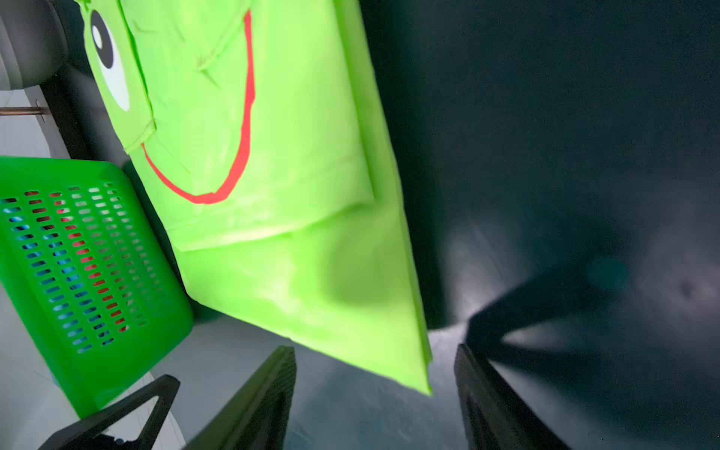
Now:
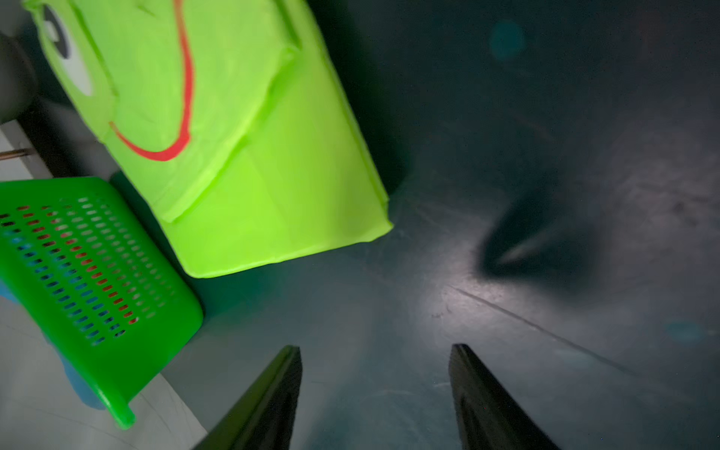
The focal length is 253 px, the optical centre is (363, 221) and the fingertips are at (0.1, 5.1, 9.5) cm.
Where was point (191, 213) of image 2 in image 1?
[206, 253]
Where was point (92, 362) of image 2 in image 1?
[73, 371]
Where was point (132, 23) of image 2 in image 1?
[192, 83]
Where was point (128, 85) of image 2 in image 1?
[170, 127]
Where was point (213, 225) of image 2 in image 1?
[228, 274]
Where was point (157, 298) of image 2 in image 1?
[152, 307]
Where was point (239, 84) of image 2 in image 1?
[298, 195]
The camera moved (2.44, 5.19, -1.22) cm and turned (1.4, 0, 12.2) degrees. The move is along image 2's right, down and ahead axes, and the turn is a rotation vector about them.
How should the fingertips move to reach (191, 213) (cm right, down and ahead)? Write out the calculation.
In image 1: (206, 253)
Lens distortion: small
Corrected for the turn = (206, 253) rotated by (-1.4, 0, -12.2) degrees = (216, 292)
Disparity in y = 292 − 213 = 79 px
Pixels from centre = 292 − 221 = 71 px
Depth = (focal length × move down − pixels from centre × move ahead) / disparity = (253 × 5.19 − 71 × (-1.22)) / 79 = (1313.07 − (-86.62)) / 79 = 1399.69 / 79 = 17.7 cm
Right of the camera = (x − centre x) × depth / focal length = (191 − 363) × 17.7 / 253 = -12.0 cm
Down from the camera = (y − centre y) × depth / focal length = (213 − 221) × 17.7 / 253 = -0.6 cm
Offset = (right, down, depth) − fingertips = (-12.0, -0.6, 17.7) − (0.1, 5.1, 9.5) = (-12.1, -5.7, 8.2) cm
Between the fingers? no
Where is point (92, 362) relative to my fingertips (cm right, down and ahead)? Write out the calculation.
In image 1: (73, 371)
Lens distortion: small
Corrected for the turn = (73, 371) rotated by (-1.4, 0, -12.2) degrees = (107, 439)
Disparity in y = 439 − 362 = 77 px
Pixels from centre = 439 − 221 = 218 px
Depth = (focal length × move down − pixels from centre × move ahead) / disparity = (253 × 5.19 − 218 × (-1.22)) / 77 = (1313.07 − (-265.96)) / 77 = 1579.03 / 77 = 20.5 cm
Right of the camera ≈ -22.1 cm
Down from the camera ≈ 10.7 cm
Offset = (right, down, depth) − fingertips = (-22.1, 10.7, 20.5) − (0.1, 5.1, 9.5) = (-22.2, 5.6, 11.0) cm
Between the fingers? no
